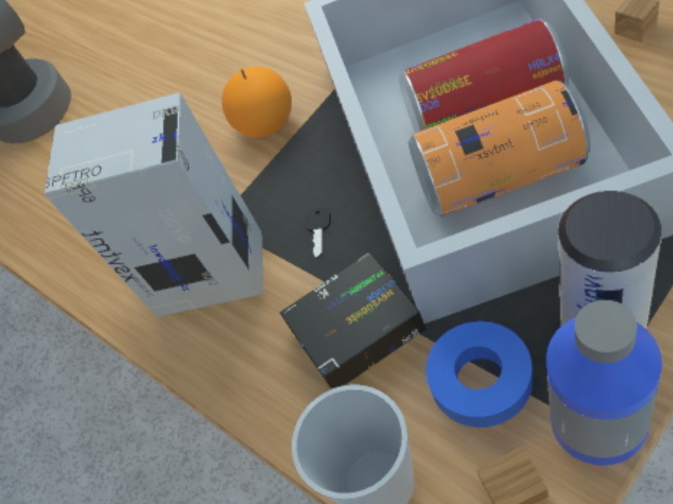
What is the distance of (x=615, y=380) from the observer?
398mm

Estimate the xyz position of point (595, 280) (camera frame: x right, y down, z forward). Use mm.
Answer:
(140, 16, 417)

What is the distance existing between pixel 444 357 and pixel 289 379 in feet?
0.390

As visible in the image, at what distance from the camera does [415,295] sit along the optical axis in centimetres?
53.2

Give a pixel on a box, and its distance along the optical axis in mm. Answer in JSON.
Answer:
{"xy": [156, 205], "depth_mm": 518}

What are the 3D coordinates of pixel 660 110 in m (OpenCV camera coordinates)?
(0.218, -0.095, 0.523)

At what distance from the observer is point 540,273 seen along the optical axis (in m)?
0.550

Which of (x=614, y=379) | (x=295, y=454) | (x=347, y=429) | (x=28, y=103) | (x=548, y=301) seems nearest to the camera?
(x=614, y=379)

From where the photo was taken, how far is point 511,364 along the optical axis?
20.03 inches

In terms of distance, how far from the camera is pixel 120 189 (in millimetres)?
503

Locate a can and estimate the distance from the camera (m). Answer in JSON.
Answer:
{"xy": [608, 253], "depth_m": 0.407}

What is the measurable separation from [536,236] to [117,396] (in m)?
1.174

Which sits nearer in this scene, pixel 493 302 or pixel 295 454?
pixel 295 454

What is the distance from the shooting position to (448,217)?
60.8cm

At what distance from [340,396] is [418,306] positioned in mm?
109

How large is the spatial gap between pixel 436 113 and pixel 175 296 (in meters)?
0.249

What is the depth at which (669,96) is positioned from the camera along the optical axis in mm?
624

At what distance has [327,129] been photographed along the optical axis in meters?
0.700

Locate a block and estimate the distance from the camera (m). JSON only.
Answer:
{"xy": [636, 18], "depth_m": 0.647}
